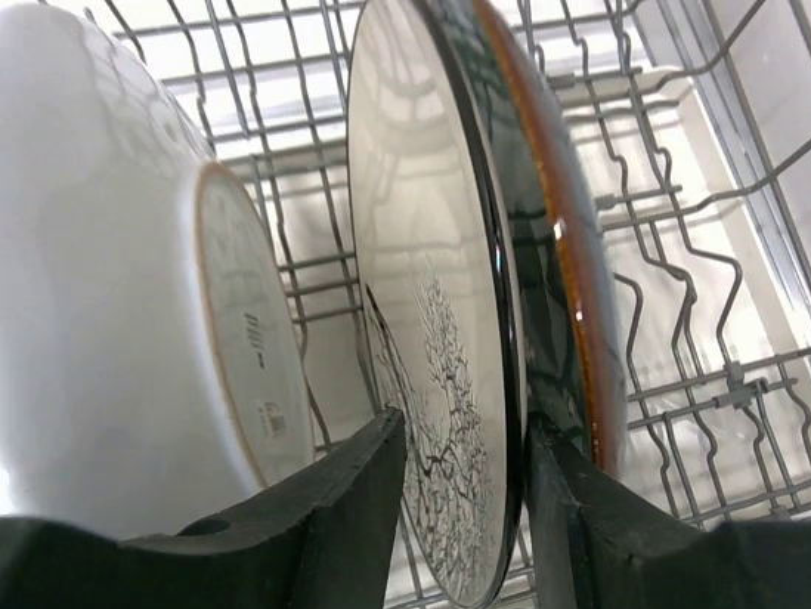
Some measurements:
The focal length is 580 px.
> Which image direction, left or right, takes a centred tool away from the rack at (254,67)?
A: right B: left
A
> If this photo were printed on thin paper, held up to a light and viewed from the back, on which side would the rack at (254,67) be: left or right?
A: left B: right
B
